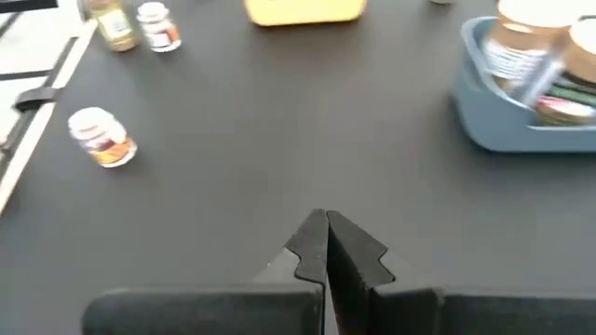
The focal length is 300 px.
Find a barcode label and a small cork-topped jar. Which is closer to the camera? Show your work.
Barcode label: pixel (115, 22), depth ≈ 43.7 cm
Small cork-topped jar: pixel (535, 21), depth ≈ 26.4 cm
Comparison: 26.4 < 43.7
Closer to the camera: small cork-topped jar
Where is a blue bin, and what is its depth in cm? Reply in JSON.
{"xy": [497, 120], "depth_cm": 28.5}
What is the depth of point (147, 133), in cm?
36.6
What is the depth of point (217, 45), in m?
0.466
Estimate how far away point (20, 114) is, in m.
0.403
